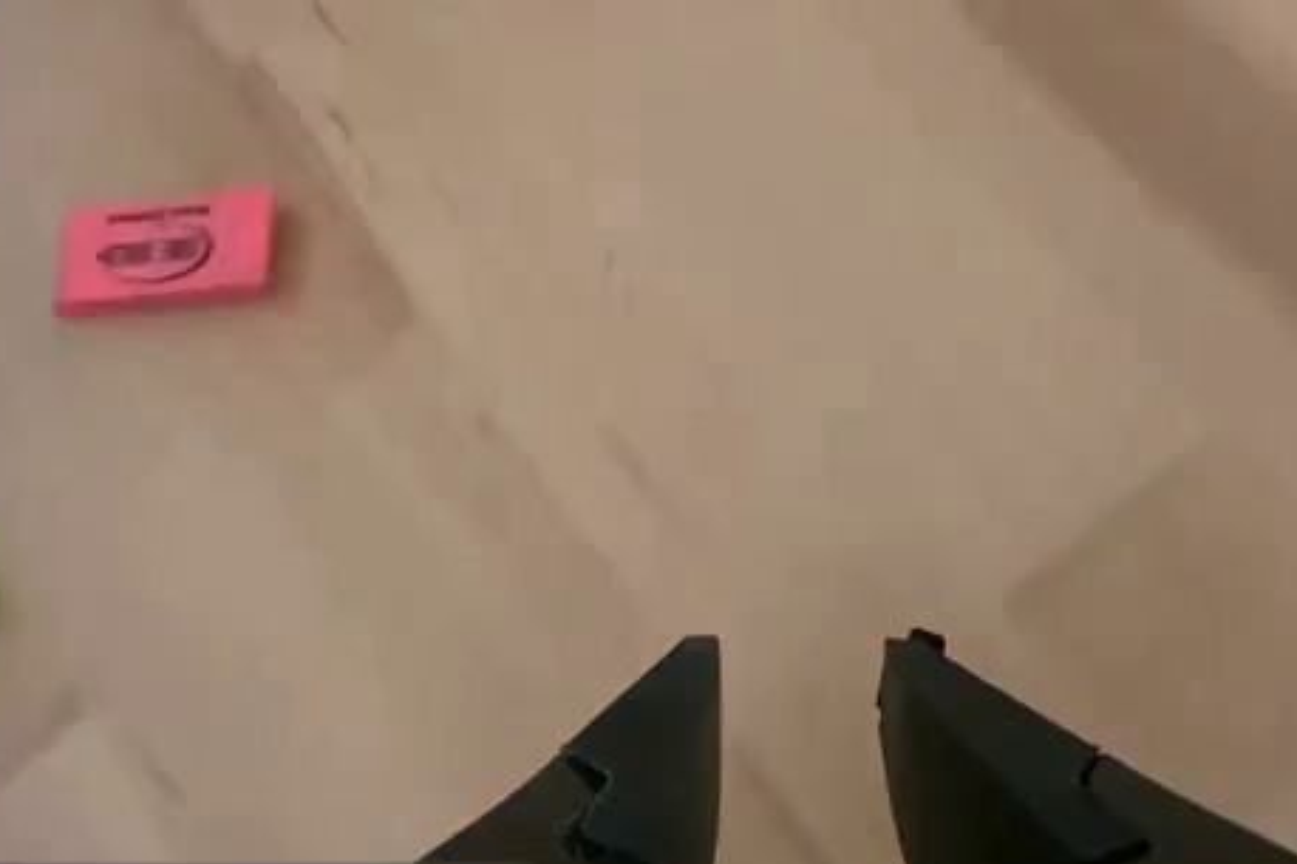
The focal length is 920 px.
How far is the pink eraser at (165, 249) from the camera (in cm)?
18.4
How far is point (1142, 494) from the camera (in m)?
0.14
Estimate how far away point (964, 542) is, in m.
0.15
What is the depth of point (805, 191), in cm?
16.3
